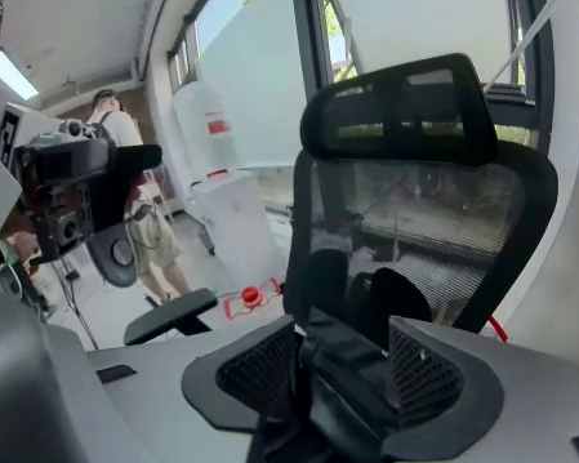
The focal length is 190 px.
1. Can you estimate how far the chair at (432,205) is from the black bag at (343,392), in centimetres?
39.5cm
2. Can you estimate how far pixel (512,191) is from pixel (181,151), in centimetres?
334.3cm
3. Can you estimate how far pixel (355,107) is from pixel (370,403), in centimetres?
55.3cm
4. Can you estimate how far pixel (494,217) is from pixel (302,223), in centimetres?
39.7cm
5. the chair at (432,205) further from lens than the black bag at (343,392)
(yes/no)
no
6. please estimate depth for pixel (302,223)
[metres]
0.488m
